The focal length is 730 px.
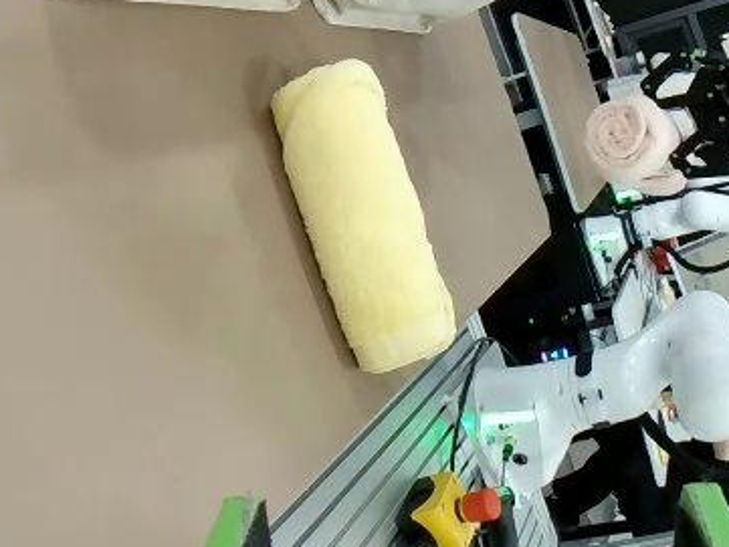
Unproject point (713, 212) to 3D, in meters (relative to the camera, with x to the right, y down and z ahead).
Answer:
(0.951, -0.175, 1.844)

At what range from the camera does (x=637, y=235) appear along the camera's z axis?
79.14 inches

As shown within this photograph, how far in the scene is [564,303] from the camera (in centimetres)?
195.2

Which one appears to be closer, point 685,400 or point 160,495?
point 160,495

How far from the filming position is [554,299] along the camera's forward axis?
1.958 m

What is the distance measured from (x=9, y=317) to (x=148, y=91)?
0.171 meters

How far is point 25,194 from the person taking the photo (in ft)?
1.030

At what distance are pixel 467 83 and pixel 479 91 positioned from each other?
46mm

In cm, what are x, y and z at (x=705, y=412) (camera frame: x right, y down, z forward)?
(42.1, 17.3, 82.8)

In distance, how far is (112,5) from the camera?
39.3cm

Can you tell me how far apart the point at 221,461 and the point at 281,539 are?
10.25 inches

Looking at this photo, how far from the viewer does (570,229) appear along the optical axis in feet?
6.239

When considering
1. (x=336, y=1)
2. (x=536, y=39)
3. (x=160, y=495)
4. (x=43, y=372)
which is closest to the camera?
(x=43, y=372)

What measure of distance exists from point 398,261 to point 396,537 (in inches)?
15.90

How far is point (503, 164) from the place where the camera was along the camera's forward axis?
100.6 centimetres

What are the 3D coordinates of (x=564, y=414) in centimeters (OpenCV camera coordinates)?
(27.6, 19.7, 97.7)

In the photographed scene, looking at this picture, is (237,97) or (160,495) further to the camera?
(237,97)

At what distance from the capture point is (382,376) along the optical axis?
1.829 feet

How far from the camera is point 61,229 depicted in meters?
0.329

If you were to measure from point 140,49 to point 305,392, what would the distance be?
23.6cm

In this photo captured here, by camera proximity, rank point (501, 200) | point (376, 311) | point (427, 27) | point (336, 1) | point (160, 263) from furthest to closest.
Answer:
point (501, 200), point (427, 27), point (336, 1), point (376, 311), point (160, 263)

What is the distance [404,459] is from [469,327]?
322 millimetres

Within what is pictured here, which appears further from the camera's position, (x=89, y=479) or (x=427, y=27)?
(x=427, y=27)
